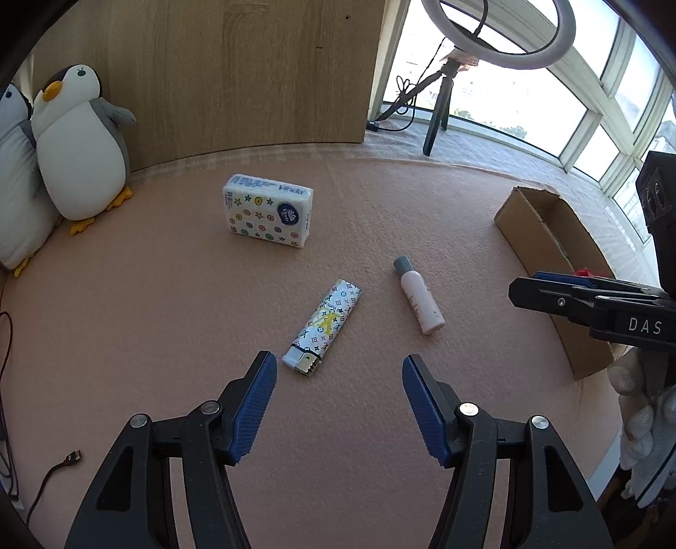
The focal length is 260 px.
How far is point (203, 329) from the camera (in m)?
0.179
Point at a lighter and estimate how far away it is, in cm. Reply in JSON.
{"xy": [306, 353], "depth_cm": 17.4}
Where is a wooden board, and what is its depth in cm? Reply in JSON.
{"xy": [292, 92], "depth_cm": 27.4}
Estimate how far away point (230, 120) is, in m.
0.278
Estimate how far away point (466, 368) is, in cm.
19.4
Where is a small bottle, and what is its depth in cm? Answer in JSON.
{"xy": [423, 303], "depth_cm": 20.1}
